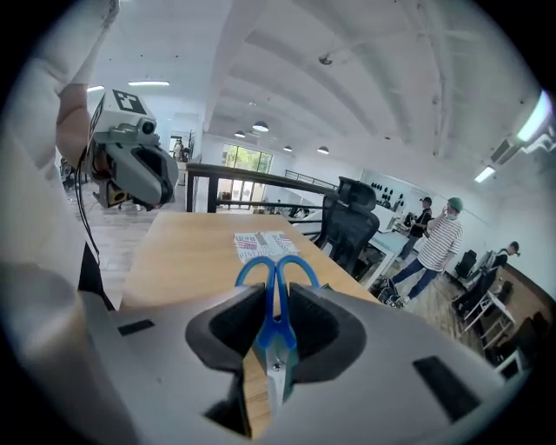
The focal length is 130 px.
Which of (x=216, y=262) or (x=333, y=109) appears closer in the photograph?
(x=216, y=262)

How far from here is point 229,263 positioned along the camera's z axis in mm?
431

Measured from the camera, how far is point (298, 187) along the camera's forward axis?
118.3cm

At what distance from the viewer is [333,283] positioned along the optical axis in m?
0.456

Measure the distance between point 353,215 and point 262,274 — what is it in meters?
0.714

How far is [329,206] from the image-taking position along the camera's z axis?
0.988 metres

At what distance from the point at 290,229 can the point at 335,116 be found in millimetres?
5162

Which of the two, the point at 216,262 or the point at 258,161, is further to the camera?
the point at 258,161

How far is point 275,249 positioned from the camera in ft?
1.710

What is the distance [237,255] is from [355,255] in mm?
835

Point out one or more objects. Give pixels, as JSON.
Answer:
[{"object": "blue scissors", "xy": [275, 317]}]

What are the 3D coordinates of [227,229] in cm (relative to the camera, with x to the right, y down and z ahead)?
(-24.9, 3.3, 62.9)

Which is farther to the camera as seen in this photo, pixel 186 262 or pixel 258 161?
pixel 258 161

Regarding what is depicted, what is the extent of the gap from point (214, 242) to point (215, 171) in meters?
0.504

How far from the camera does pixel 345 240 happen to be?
3.012 ft

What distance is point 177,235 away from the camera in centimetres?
47.9

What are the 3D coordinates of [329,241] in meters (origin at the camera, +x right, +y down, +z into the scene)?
(0.428, 0.153, 1.011)

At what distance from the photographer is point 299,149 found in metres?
6.003
